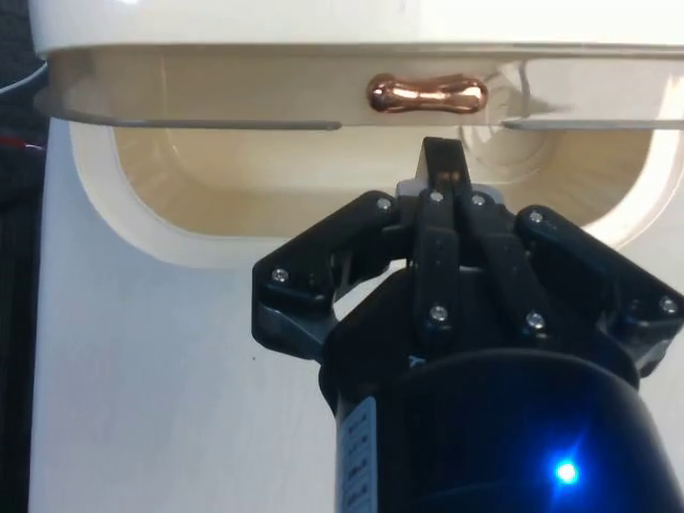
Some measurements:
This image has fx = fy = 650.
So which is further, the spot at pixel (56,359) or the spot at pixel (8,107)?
the spot at pixel (8,107)

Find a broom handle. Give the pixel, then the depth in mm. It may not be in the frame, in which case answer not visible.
not visible

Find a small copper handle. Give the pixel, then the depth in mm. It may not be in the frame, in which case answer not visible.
(429,95), 242 mm

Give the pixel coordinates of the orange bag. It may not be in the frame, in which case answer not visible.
not visible

